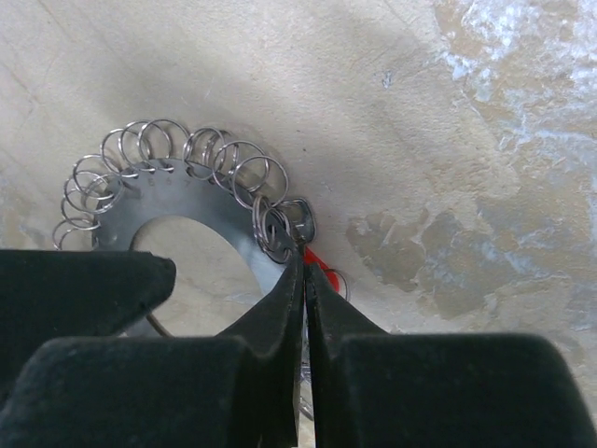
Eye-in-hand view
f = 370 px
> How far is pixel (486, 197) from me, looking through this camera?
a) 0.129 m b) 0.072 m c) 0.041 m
a
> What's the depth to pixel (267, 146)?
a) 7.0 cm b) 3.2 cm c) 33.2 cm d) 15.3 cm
d
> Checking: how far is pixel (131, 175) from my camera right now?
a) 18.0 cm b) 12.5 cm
a
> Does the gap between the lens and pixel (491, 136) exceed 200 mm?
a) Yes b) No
b
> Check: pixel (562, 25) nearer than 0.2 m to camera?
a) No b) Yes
b
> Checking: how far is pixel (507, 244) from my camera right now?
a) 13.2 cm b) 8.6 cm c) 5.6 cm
a
